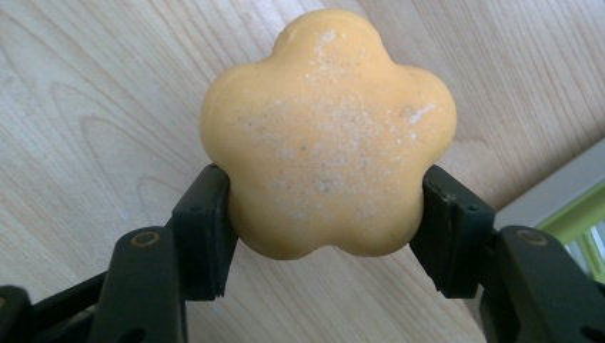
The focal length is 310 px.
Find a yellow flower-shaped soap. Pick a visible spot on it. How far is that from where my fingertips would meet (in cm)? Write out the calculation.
Where the fingertips would meet: pixel (326, 189), depth: about 11.2 cm
Yellow flower-shaped soap: pixel (328, 120), depth: about 6.7 cm
Forward = object depth - fingertip depth = 6.7 - 11.2 = -4.5 cm
Right of the fingertips: about -0.3 cm
Down from the fingertips: about -1.7 cm
Straight-line distance = sqrt(forward^2 + right^2 + down^2) = sqrt((-4.5)^2 + (-0.3)^2 + (-1.7)^2) = 4.8 cm
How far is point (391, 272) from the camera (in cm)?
14.8
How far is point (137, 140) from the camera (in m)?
0.120
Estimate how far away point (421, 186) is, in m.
0.078
